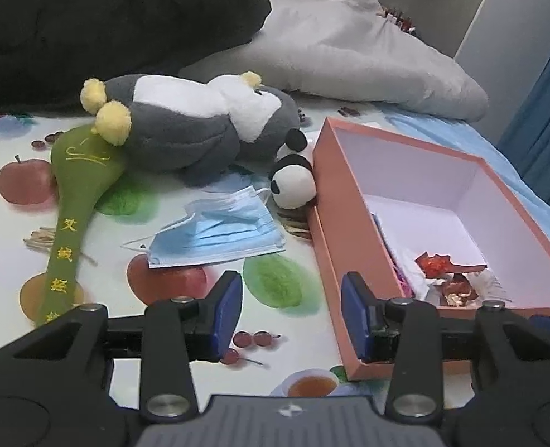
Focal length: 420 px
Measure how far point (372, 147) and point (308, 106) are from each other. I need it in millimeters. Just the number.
288
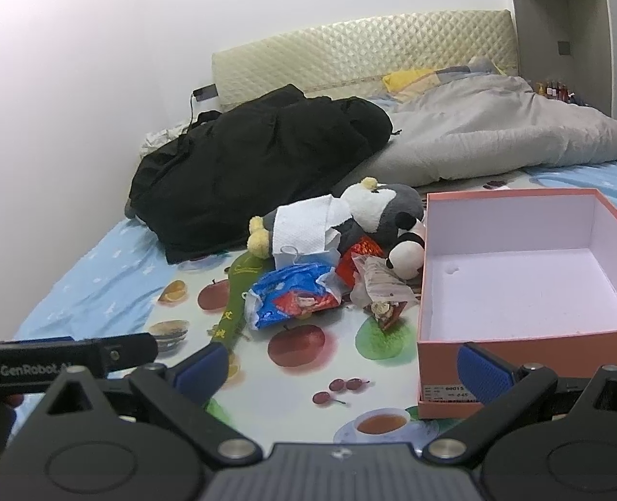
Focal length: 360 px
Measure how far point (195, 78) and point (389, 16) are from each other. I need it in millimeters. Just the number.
1280
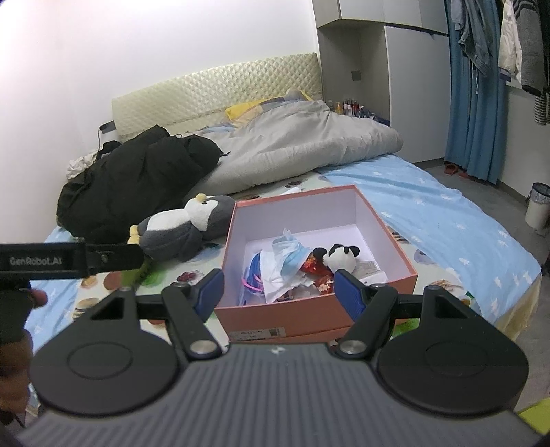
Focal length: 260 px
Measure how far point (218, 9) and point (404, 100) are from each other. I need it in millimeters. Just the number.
1728
